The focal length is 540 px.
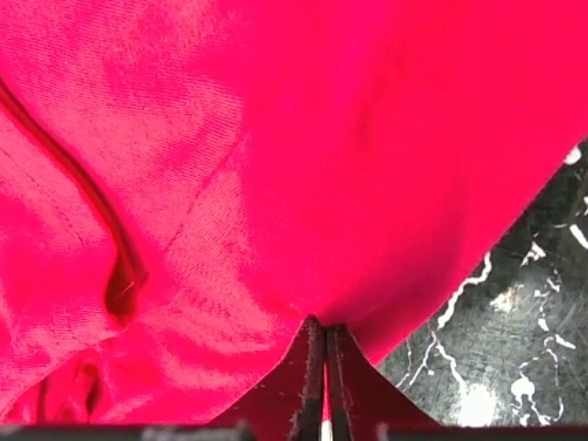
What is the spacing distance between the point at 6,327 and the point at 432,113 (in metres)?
0.153

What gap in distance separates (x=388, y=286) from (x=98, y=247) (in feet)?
0.265

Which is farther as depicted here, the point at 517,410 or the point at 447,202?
the point at 517,410

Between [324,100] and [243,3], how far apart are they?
0.081ft

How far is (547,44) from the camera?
0.097 meters

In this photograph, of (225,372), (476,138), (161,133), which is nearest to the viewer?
(476,138)

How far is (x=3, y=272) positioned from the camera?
0.166m

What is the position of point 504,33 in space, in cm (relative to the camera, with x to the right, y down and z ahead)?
(3.9, -3.4, 9.9)

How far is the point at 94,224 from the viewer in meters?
0.149

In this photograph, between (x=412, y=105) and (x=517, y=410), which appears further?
(x=517, y=410)

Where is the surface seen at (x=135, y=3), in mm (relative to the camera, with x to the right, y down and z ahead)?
(-33, -46, 120)

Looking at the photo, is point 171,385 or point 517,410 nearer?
point 517,410

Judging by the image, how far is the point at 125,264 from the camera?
0.153m

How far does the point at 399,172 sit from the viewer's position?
0.116 m

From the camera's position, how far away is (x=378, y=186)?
118 millimetres

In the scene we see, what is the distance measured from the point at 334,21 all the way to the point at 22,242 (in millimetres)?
111

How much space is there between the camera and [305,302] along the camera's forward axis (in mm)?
134

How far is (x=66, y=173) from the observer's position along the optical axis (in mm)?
146

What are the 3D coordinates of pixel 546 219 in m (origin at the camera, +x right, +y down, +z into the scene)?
(0.055, 0.000, 0.114)

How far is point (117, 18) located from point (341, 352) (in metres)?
0.088

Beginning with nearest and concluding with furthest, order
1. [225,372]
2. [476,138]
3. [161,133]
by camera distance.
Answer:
[476,138]
[161,133]
[225,372]

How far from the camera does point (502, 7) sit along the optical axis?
0.317ft

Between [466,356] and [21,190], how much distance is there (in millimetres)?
130
